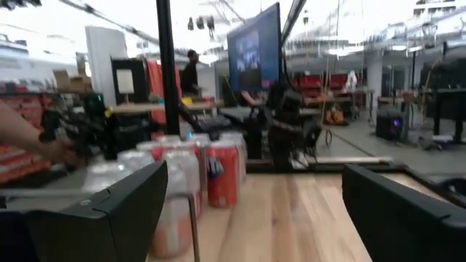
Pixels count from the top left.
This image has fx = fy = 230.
Question: How far from the camera would you say the can at pixel column 223, row 183 is? Reply in plain English.
Answer: Roughly 45.6 centimeters.

Question: Gripper needs to face the can at pixel column 223, row 183. What's the shift across and up/down? Reply in plain English.
Answer: Translate 3.3 centimeters left and 19.7 centimeters down.

